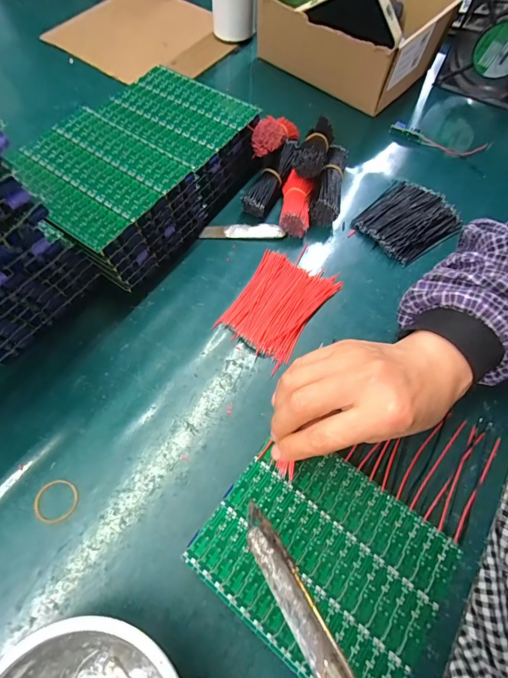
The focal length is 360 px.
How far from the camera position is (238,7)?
1.654 feet

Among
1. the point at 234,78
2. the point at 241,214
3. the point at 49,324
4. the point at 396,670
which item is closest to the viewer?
the point at 396,670

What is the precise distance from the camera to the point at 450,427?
30.9 centimetres

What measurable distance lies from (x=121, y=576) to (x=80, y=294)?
0.792 ft

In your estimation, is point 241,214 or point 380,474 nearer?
point 380,474

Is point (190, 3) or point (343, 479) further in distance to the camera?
point (190, 3)

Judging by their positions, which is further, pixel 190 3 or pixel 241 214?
pixel 190 3

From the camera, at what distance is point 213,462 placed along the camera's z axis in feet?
0.95

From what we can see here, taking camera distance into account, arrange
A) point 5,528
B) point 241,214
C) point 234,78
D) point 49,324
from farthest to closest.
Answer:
1. point 234,78
2. point 241,214
3. point 49,324
4. point 5,528

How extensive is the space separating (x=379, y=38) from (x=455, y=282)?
1.033 feet

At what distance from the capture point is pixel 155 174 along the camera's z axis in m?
0.32

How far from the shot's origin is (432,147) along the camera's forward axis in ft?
1.50

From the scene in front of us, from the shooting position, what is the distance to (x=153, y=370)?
1.054ft

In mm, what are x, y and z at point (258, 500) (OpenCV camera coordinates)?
(2, 118, 267)

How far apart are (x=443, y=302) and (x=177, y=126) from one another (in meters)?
0.31

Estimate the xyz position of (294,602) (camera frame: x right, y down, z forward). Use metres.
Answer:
(0.019, 0.127, 0.179)

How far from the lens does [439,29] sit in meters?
0.45

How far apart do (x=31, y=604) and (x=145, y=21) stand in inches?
29.73

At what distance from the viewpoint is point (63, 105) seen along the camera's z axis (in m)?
0.47

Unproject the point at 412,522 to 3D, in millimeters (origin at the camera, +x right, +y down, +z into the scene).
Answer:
(112, 131, 267)

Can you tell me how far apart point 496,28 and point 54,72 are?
1.910 feet

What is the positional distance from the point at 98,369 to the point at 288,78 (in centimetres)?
49.6

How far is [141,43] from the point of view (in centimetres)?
54.9
